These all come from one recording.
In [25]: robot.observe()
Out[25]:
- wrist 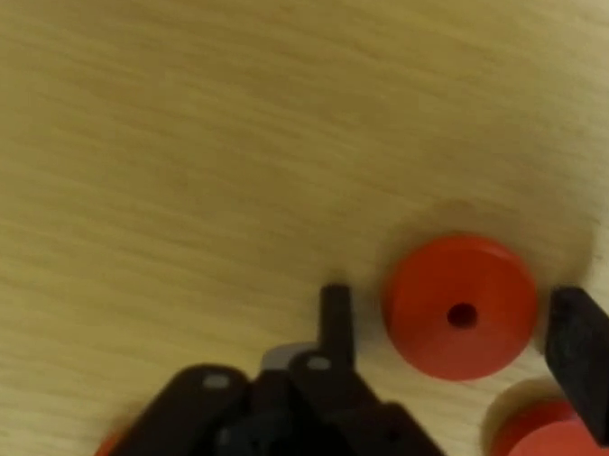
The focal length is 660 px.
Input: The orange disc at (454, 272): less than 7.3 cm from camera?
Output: Nope
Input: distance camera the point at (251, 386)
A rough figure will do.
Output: Around 12 cm
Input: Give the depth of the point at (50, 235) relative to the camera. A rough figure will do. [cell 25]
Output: Around 16 cm
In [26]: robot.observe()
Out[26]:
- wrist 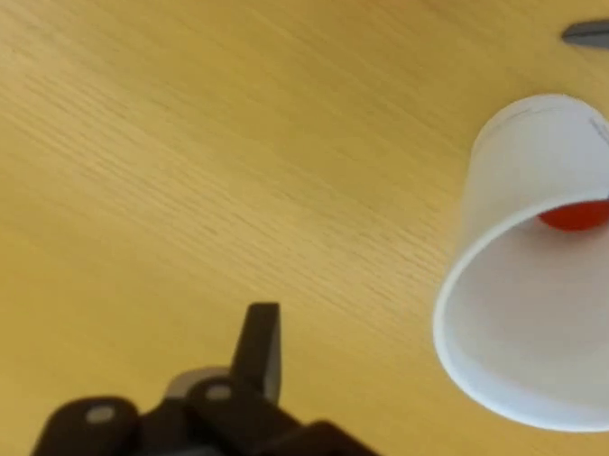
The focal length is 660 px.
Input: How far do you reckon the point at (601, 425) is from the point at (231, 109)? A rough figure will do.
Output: Around 19 cm
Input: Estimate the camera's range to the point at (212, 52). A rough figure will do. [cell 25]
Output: Around 15 cm
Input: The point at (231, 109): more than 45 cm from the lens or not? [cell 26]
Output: Nope
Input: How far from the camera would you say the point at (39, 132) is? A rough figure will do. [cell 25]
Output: Around 15 cm
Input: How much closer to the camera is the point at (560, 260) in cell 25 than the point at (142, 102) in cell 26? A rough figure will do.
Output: 14 cm
